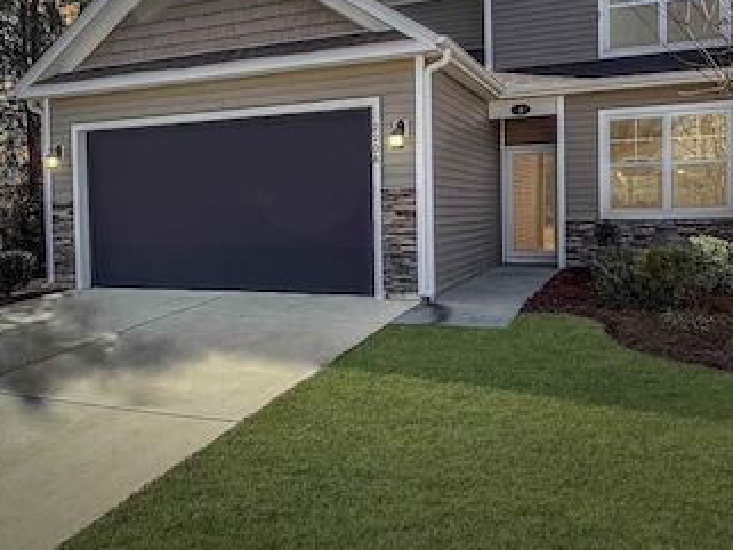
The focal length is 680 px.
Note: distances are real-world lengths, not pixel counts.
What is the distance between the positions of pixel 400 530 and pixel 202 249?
7.40 metres

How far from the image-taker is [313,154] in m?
9.22

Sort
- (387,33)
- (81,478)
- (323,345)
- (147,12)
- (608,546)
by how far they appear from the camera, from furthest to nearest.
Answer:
(147,12), (387,33), (323,345), (81,478), (608,546)

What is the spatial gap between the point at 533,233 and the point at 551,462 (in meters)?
9.22

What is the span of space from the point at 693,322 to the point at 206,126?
6.89 meters

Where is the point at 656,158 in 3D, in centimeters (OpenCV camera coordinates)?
(480, -197, 1121)

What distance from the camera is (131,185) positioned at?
10.5 meters

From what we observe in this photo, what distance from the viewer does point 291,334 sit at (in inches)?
288

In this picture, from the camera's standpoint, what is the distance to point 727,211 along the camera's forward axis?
1082cm

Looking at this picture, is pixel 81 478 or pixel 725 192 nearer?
pixel 81 478

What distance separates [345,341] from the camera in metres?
6.94

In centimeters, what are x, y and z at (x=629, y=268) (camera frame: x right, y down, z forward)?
(315, -11, 823)

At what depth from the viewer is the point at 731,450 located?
4.18 m

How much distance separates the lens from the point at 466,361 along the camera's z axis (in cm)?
609

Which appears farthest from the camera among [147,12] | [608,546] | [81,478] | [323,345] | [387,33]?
[147,12]

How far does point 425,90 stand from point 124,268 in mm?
5583

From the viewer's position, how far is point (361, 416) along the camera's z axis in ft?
15.9

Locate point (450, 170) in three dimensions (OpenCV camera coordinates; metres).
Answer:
(1.21, -1.54, 9.67)

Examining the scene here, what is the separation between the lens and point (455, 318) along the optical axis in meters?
7.85

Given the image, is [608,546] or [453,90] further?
[453,90]

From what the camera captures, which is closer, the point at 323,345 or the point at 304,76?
the point at 323,345

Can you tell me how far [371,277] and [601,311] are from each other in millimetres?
2933

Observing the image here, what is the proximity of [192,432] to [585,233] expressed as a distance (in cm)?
874
